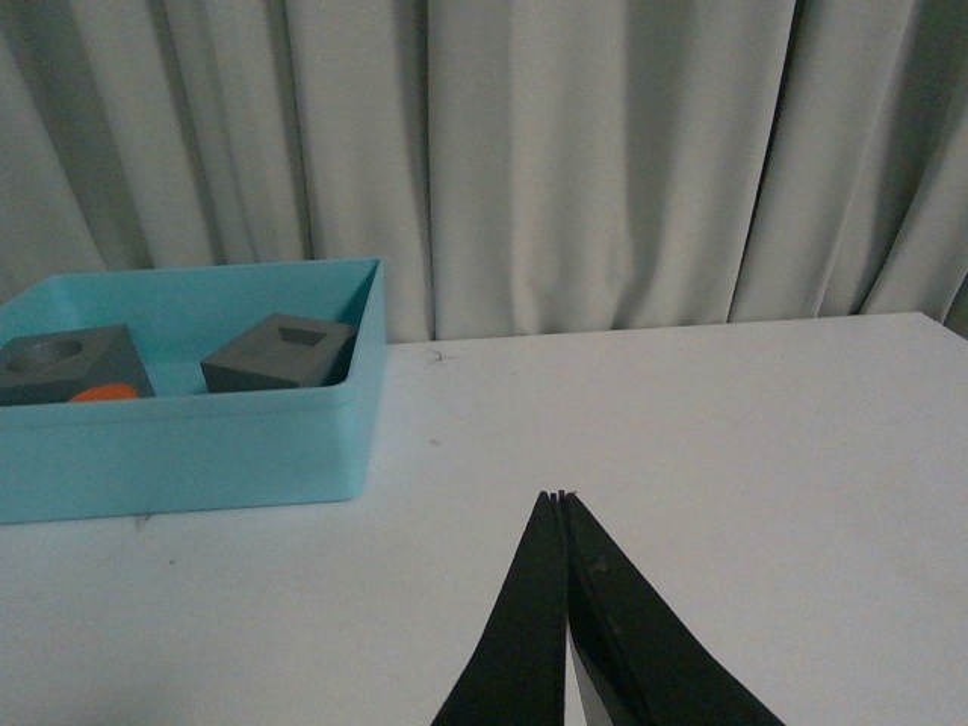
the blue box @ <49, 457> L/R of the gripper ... left
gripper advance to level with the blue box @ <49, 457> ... 0.239 m
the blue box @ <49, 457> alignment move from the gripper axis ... left 0.300 m and down 0.181 m
